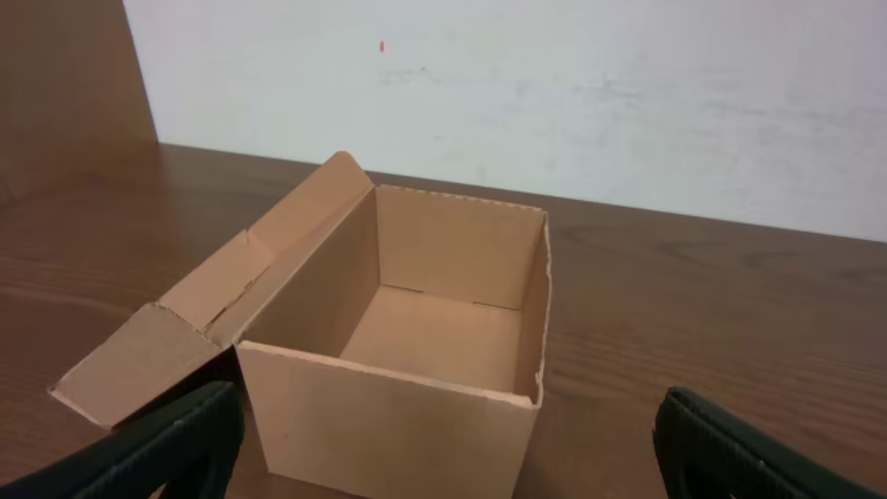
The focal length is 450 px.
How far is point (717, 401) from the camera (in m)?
0.326
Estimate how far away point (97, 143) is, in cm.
58.6
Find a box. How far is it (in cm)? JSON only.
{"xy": [370, 297], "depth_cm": 39.5}
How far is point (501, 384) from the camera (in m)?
0.326
